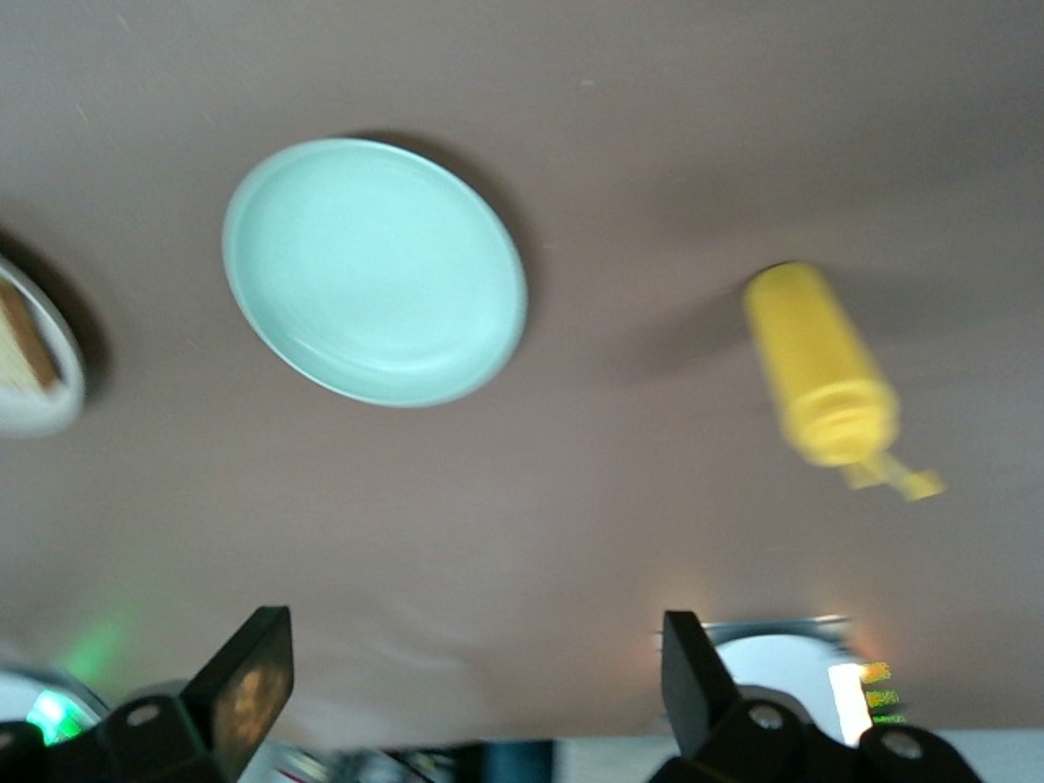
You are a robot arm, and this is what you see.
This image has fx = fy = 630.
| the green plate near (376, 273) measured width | 20.4 centimeters |
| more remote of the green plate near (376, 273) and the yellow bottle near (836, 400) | the green plate |
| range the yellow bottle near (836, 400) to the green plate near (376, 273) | 30.1 centimeters |
